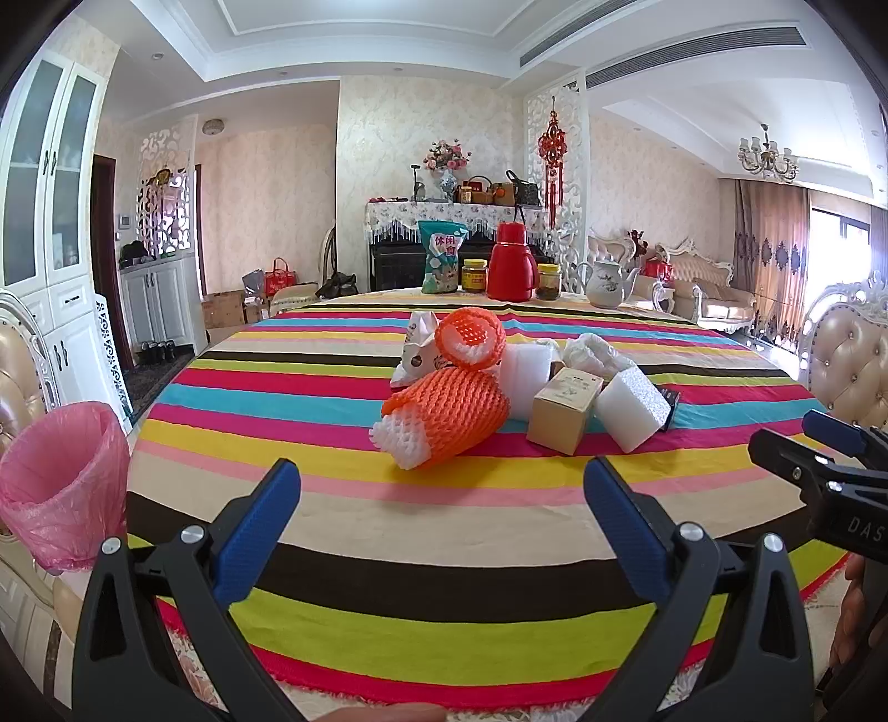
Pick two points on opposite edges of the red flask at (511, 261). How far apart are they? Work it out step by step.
True size ≈ 13.7 cm
Endpoints: (490, 259), (536, 264)
Apparent size = √((536 − 490)² + (264 − 259)²) = 46 px
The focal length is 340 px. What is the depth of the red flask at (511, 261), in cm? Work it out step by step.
Distance = focal length × true size ÷ apparent size = 340 × 13.7 ÷ 46 = 101.3 cm
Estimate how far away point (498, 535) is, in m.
0.22
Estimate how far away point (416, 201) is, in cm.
248.5
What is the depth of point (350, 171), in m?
2.50
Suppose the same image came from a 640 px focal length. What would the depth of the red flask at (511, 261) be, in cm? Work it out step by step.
Distance = focal length × true size ÷ apparent size = 640 × 13.7 ÷ 46 = 190.6 cm
